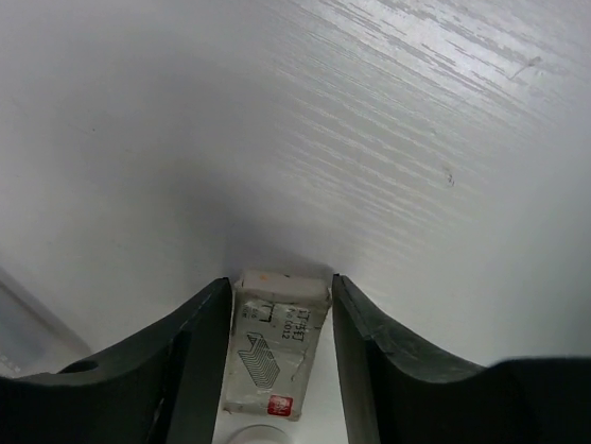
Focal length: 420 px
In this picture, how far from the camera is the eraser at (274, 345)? The camera sees the eraser at (274, 345) at a depth of 14.3 centimetres.
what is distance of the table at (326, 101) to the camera From the viewpoint of this photo, the table at (326, 101) is 13.1 centimetres away.
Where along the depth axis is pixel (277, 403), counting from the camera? From where the picture was taken, pixel (277, 403) is about 15.1 centimetres away.
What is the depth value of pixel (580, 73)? In this image, the depth of pixel (580, 73) is roughly 13.2 centimetres.
